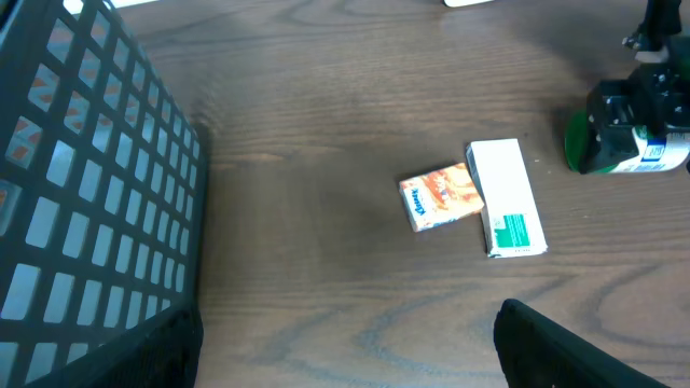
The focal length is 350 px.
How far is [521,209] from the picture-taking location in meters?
0.351

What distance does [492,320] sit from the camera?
339 mm

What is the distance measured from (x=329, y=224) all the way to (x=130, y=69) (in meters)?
0.236

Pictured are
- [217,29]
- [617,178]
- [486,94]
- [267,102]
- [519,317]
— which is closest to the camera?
[519,317]

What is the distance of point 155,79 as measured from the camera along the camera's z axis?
1.047 ft

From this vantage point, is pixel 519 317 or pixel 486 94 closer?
pixel 519 317

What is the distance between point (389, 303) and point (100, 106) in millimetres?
298

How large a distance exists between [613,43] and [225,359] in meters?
0.599

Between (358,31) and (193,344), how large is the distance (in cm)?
50.4

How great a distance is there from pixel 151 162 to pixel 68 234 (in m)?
0.109

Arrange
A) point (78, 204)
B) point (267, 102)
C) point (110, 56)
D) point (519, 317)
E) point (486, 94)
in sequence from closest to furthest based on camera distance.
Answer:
point (519, 317), point (78, 204), point (110, 56), point (486, 94), point (267, 102)

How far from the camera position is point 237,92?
493mm

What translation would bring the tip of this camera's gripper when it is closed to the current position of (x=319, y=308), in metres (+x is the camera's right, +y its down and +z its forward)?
(-0.028, 0.085, 0.268)

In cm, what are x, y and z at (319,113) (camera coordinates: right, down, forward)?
(-3.7, -10.6, 46.0)

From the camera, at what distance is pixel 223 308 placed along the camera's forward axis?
376mm

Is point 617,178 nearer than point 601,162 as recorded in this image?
No

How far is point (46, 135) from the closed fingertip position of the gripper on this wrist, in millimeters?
203

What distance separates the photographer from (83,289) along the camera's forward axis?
210 mm

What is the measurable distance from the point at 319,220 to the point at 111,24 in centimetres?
25.6

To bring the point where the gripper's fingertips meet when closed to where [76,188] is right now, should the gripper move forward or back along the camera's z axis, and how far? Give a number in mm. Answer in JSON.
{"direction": "forward", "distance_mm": 115}

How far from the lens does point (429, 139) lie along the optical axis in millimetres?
424

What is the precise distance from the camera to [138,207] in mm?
274

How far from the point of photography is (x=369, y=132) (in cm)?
43.9

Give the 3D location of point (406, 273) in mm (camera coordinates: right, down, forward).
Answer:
(62, 82, 367)

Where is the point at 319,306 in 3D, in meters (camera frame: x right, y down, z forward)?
(-0.029, 0.117, 0.364)

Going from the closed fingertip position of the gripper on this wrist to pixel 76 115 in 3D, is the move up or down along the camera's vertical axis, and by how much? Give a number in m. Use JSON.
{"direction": "up", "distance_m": 0.082}

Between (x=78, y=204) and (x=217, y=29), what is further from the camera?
(x=217, y=29)
